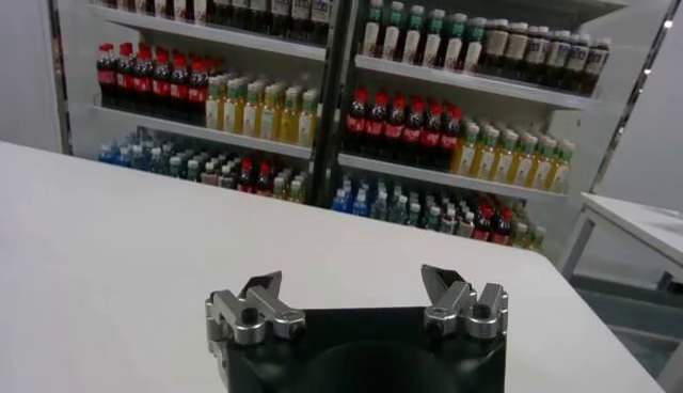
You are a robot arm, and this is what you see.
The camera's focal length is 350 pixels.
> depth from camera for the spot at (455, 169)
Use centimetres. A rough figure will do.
136
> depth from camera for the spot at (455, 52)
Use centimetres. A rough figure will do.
124
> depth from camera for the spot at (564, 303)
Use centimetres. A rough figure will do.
51
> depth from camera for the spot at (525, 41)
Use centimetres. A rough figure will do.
121
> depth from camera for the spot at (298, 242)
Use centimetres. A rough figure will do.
54
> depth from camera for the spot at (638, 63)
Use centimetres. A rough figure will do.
112
